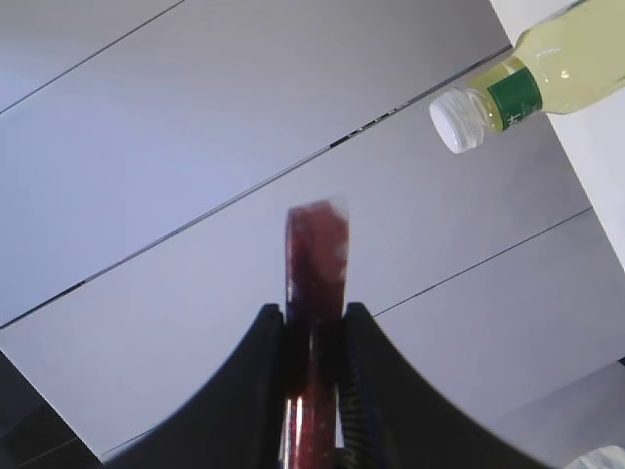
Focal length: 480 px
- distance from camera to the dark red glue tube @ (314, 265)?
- 4in.
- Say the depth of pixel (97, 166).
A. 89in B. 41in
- B.
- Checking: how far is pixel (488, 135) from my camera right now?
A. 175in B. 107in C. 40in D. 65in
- C.
